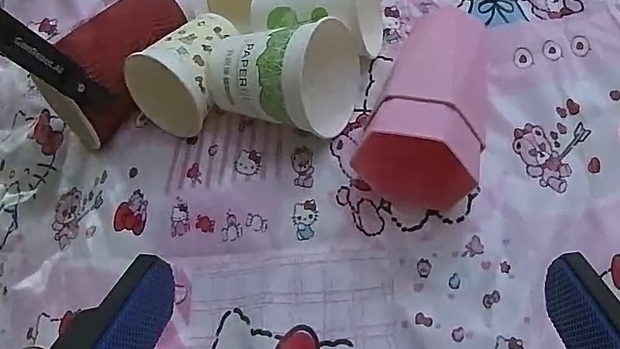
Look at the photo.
The pink hexagonal cup is roughly 58 mm across.
